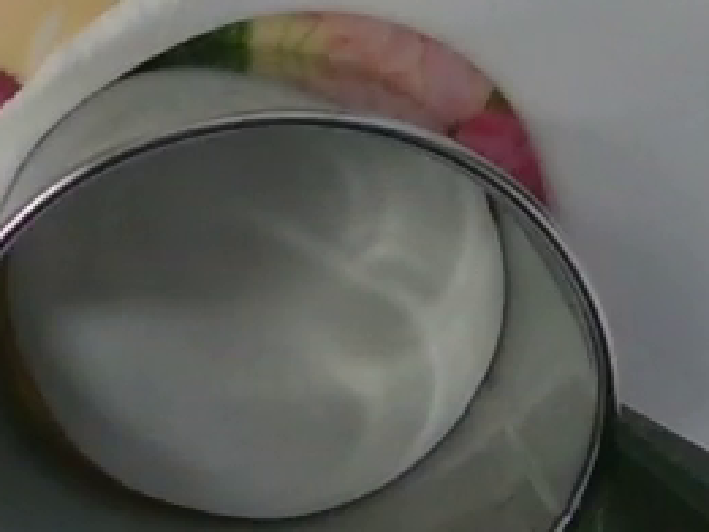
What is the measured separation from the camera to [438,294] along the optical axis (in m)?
0.152

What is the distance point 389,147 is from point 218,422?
4.2 centimetres

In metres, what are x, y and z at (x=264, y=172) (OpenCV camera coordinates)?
(-0.011, -0.011, 0.143)

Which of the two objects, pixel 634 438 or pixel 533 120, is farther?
pixel 533 120

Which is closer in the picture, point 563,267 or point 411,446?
point 563,267

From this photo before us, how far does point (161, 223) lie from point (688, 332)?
6.7 cm

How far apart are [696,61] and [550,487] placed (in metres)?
0.052

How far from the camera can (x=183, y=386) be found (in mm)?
152

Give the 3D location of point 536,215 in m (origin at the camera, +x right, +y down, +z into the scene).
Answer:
(0.020, -0.006, 0.139)

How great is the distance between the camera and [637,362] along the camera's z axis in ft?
0.508

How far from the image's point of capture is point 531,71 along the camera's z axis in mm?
141

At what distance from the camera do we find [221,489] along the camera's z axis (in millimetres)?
157

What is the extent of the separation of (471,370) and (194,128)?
55 millimetres

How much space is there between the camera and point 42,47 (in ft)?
0.449

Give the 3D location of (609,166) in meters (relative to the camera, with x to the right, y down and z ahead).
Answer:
(0.030, -0.012, 0.145)

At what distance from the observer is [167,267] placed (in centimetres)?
14.6

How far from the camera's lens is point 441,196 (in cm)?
14.7

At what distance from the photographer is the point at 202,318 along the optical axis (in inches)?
5.86

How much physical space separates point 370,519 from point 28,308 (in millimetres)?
53

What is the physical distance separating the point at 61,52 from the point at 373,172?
40mm
